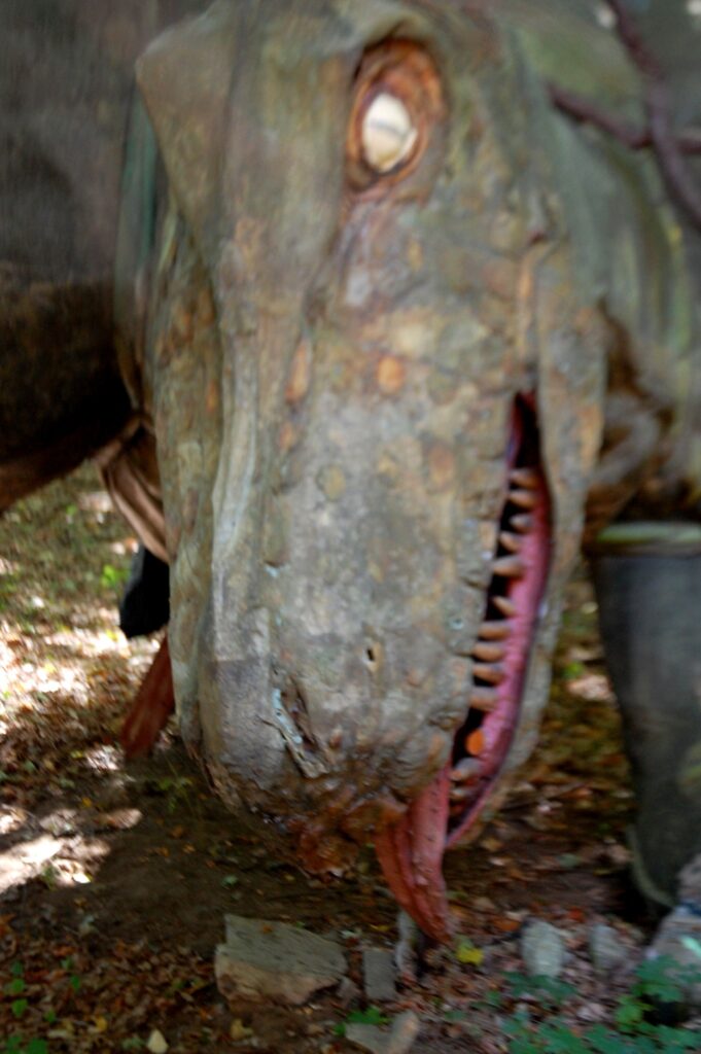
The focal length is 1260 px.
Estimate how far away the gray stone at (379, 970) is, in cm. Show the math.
Endpoints: (378, 947), (380, 1001)
Real size ≈ 12.0 cm
Size in pixels = √((380 - 378)² + (1001 - 947)²) = 54 px
Distance = focal length × real size / size in pixels = 1260 × 12.0 / 54 = 280.0 cm
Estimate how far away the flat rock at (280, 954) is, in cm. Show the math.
Endpoints: (214, 953), (347, 970)
Real size ≈ 30.0 cm
Size in pixels = √((347 - 214)² + (970 - 953)²) = 134 px
Distance = focal length × real size / size in pixels = 1260 × 30.0 / 134 = 282.1 cm
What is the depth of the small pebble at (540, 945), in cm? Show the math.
Endpoints: (543, 920), (543, 977)
Real size ≈ 12.6 cm
Size in pixels = 977 - 920 = 57 px
Distance = focal length × real size / size in pixels = 1260 × 12.6 / 57 = 278.5 cm
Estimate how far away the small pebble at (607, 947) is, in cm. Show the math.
Endpoints: (605, 924), (605, 972)
Real size ≈ 10.5 cm
Size in pixels = 972 - 924 = 48 px
Distance = focal length × real size / size in pixels = 1260 × 10.5 / 48 = 275.6 cm
